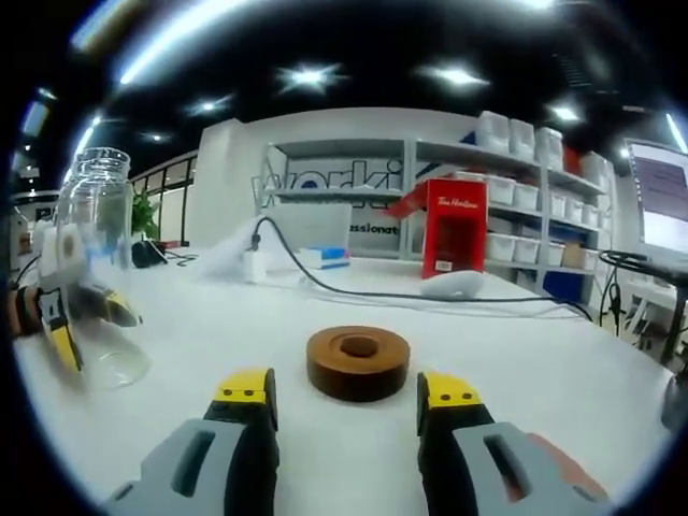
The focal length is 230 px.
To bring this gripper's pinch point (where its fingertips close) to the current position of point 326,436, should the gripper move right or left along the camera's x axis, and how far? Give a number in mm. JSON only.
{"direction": "left", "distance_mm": 27}

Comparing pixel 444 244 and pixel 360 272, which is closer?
pixel 444 244

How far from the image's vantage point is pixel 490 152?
179.0 centimetres

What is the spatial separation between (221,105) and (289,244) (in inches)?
112.03

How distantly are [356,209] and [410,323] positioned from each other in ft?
8.12

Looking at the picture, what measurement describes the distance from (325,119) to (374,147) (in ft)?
3.28

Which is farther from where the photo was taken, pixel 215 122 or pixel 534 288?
pixel 215 122

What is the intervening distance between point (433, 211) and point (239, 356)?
535 mm

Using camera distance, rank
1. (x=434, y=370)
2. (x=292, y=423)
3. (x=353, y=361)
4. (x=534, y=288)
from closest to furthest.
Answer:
(x=292, y=423) < (x=353, y=361) < (x=434, y=370) < (x=534, y=288)

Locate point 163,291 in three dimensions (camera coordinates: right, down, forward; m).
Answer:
(-0.349, 0.049, 0.307)

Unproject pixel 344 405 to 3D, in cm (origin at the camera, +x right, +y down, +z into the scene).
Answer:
(-0.6, 9.1, 12.7)

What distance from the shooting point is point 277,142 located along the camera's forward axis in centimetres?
206.7

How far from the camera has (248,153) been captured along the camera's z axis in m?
2.75

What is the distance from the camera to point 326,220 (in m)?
1.12

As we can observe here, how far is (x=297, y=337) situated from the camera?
22.4cm

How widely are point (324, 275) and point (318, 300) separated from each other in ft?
0.68

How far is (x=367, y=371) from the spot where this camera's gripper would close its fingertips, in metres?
0.01

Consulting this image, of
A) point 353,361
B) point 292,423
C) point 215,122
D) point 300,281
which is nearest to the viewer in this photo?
point 292,423

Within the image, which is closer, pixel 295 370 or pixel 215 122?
pixel 295 370

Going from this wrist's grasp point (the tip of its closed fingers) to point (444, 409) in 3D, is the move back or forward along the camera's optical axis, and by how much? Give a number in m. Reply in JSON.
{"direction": "back", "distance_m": 0.059}

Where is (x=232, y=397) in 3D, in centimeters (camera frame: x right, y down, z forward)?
(-4.9, 5.3, 7.1)

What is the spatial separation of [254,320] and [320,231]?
2.966 ft

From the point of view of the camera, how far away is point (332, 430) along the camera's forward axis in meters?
0.10

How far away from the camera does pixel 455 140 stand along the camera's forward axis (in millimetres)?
2372

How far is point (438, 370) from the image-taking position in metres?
0.17

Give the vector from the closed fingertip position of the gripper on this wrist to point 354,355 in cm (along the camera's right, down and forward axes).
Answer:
(-1.1, 0.9, 2.7)

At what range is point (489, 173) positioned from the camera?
2266 millimetres
